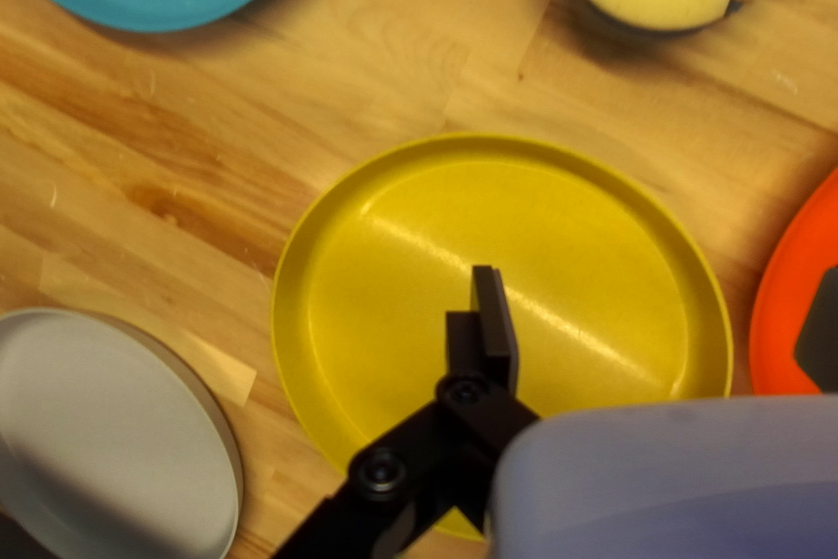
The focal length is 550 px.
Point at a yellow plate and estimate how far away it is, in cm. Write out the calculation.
Pixel: (465, 201)
Edges: (272, 327), (693, 243)
Size in the image = √((693 - 272)² + (327 - 243)²) = 429 px
Real size ≈ 23.4 cm
Depth = focal length × real size / size in the image = 550 × 23.4 / 429 = 30.0 cm
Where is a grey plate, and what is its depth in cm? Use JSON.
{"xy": [95, 427], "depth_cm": 43.2}
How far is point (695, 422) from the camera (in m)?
0.076
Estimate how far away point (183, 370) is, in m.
0.374
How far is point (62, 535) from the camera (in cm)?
46.8
